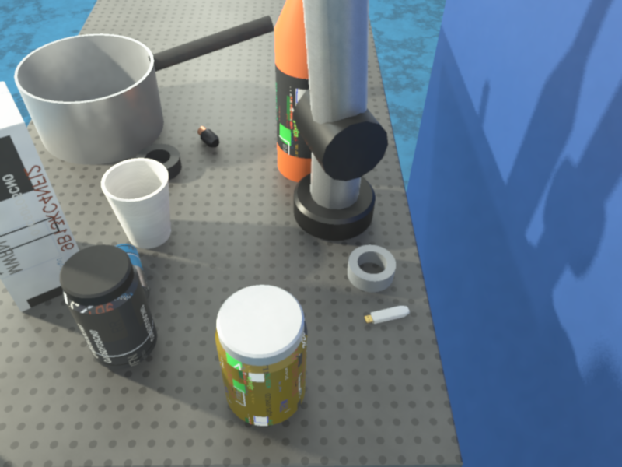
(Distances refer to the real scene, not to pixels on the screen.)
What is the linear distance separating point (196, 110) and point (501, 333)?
0.573 m

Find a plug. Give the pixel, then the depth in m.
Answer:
[208, 137], 0.731 m

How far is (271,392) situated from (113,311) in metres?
0.145

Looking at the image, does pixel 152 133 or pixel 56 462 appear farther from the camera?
pixel 152 133

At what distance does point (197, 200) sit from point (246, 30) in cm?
24.7

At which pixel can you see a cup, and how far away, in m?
(145, 212), 0.567 m

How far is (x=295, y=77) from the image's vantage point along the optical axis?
59.2 centimetres

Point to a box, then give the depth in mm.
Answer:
[28,216], 489 mm

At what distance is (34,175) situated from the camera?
1.531 feet

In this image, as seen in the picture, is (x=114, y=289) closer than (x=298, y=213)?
Yes

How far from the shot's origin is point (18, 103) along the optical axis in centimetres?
209.2

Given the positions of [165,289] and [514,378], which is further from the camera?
[514,378]

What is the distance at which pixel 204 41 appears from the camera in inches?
28.67

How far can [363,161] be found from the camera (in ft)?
1.841

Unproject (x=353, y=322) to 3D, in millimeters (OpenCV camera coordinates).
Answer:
(43, 91, 556)

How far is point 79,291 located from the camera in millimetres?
432

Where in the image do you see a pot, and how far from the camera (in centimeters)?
(103, 76), 80.0 centimeters

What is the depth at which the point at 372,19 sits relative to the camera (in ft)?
8.673

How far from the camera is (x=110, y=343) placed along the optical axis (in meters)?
0.475

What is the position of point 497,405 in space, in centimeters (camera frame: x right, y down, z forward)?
(29.4, 27.2, 86.1)

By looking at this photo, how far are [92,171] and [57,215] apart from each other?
21.4 cm
